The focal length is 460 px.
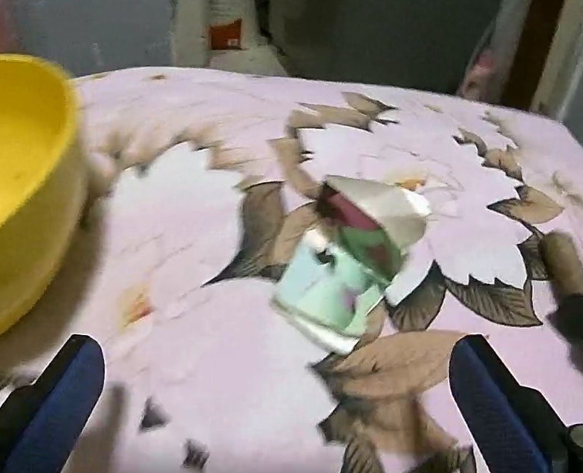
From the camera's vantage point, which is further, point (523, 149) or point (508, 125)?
point (508, 125)

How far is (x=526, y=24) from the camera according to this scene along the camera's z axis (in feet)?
2.606

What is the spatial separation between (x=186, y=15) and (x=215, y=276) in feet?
1.564

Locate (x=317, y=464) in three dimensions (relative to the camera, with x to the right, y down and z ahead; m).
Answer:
(0.009, 0.073, 0.132)

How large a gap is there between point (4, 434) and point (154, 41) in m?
0.563

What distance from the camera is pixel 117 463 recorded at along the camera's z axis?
123mm

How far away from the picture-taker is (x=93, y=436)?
127 mm

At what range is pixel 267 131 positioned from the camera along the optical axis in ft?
0.652

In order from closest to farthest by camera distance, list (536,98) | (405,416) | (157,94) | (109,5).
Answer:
1. (405,416)
2. (157,94)
3. (109,5)
4. (536,98)

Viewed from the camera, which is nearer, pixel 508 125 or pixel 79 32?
pixel 508 125

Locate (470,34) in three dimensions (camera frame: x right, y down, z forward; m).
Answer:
(0.474, -0.522, 1.045)

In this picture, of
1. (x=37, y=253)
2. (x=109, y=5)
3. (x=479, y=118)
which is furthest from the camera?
(x=109, y=5)

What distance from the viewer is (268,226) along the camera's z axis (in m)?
0.176

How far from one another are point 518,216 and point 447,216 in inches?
1.42

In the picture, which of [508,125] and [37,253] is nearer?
[37,253]

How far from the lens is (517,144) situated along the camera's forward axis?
22.8 cm

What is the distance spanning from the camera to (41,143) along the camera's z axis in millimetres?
175

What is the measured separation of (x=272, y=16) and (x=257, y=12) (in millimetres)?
83

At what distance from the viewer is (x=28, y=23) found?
0.450 m

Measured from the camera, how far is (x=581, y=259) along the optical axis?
0.175 metres

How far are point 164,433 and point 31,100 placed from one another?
144 mm

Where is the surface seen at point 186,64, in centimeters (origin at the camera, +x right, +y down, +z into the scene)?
(-14.1, -23.2, 57.2)

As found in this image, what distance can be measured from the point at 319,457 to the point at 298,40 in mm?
1225
